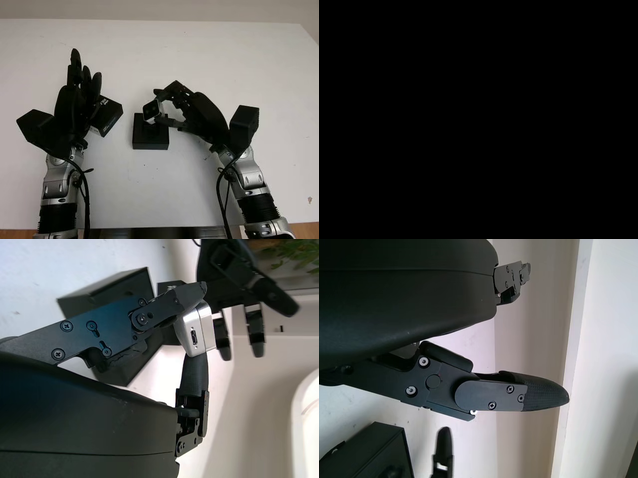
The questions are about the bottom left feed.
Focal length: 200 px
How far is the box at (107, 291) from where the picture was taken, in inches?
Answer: 6 inches
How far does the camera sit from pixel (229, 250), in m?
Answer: 0.24 metres
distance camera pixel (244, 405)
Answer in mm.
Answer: 842 millimetres
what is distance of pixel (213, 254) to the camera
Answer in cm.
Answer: 25 centimetres
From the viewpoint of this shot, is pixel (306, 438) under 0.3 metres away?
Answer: No
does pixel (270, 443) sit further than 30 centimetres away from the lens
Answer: Yes
